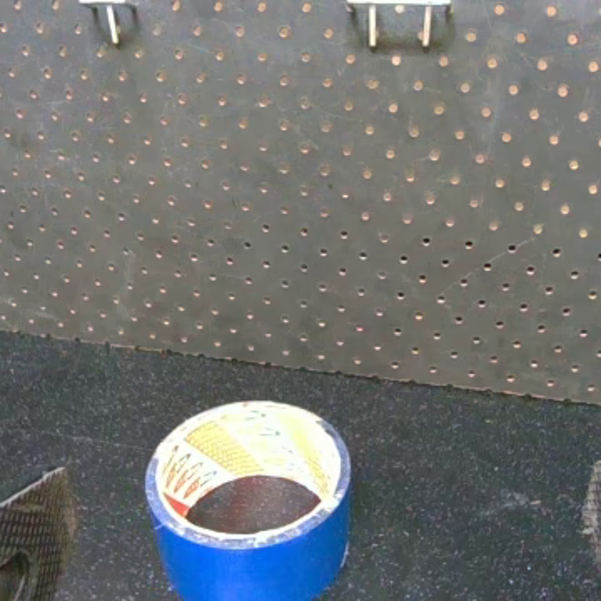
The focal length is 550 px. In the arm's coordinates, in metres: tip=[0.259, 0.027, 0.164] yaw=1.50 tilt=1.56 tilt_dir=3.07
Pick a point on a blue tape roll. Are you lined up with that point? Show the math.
Blue tape roll: pixel (276, 565)
Going straight down, the gripper lands: below the image
Gap right in the image ≈ -0.023 m
Gap up in the image ≈ 0.071 m
Image right, in the arm's axes = (cos(yaw), sin(yaw)) = (cos(1.50), sin(1.50)) = (0.071, 0.997)
Image up, in the arm's axes = (-sin(yaw), cos(yaw)) = (-0.997, 0.071)
Move = gap right * image right + gap up * image up = -0.023 * (0.071, 0.997) + 0.071 * (-0.997, 0.071) = (-0.072, -0.018) m
Target = tip + move = (0.259, 0.027) + (-0.072, -0.018) = (0.187, 0.009) m
Length of the move = sqrt((-0.072)^2 + (-0.018)^2) = 0.074 m
Lined up (within 0.02 m)? 0.074 >= 0.02, so no
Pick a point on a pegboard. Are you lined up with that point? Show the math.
Pegboard: pixel (536, 207)
Going straight down, the gripper lands: below the image
Gap right in the image ≈ 0.115 m
Gap up in the image ≈ 0.235 m
Image right, in the arm's axes = (cos(yaw), sin(yaw)) = (cos(1.50), sin(1.50)) = (0.071, 0.997)
Image up, in the arm's axes = (-sin(yaw), cos(yaw)) = (-0.997, 0.071)
Move = gap right * image right + gap up * image up = 0.115 * (0.071, 0.997) + 0.235 * (-0.997, 0.071) = (-0.226, 0.131) m
Target = tip + move = (0.259, 0.027) + (-0.226, 0.131) = (0.033, 0.158) m
Length of the move = sqrt((-0.226)^2 + 0.131^2) = 0.261 m
Lined up (within 0.02 m)? 0.261 >= 0.02, so no
